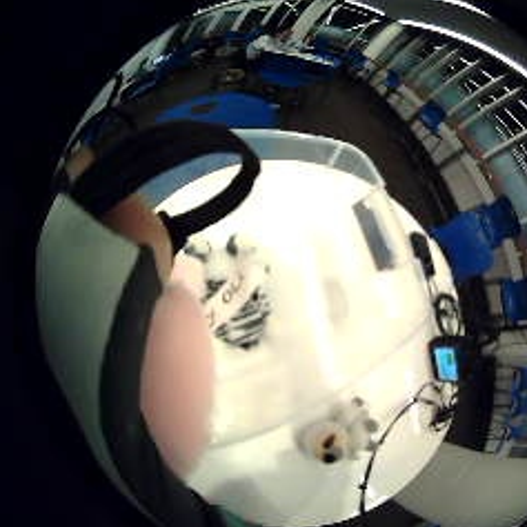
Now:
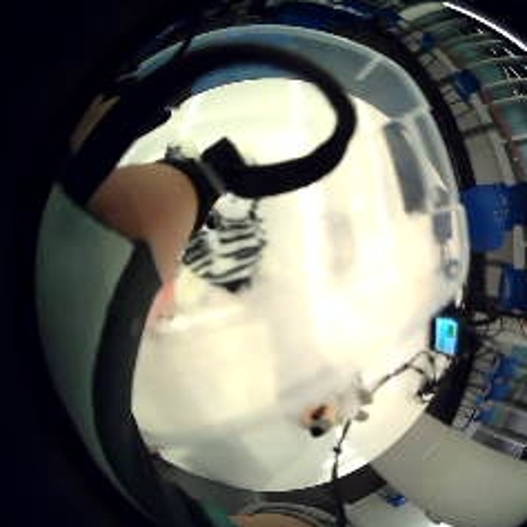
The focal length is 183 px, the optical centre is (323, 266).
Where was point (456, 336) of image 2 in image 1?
[455, 362]
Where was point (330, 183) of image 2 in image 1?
[327, 254]
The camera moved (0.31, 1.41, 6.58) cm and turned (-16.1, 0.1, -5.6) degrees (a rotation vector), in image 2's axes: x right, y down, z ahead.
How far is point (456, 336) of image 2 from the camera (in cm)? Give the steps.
In image 1: (455, 362)
Lens distortion: too large to triangulate
Depth by eye: about 34.2 cm
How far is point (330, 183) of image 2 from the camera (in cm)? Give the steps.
In image 1: (327, 254)
Lens distortion: too large to triangulate
Depth by eye: about 29.6 cm
